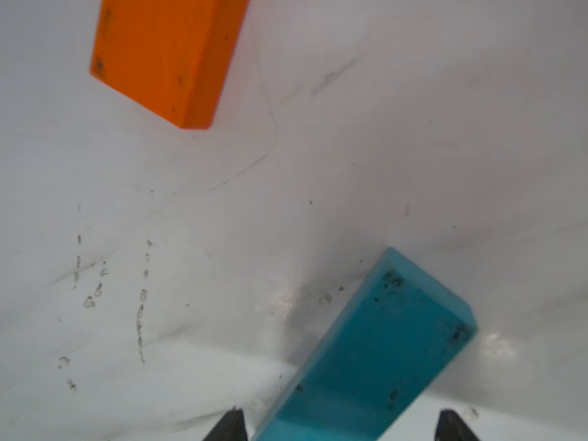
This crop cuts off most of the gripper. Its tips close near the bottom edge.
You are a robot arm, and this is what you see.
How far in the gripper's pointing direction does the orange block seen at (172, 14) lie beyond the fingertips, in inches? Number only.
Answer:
1
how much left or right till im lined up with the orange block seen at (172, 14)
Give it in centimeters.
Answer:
left 4
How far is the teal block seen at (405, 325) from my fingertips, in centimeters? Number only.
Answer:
4
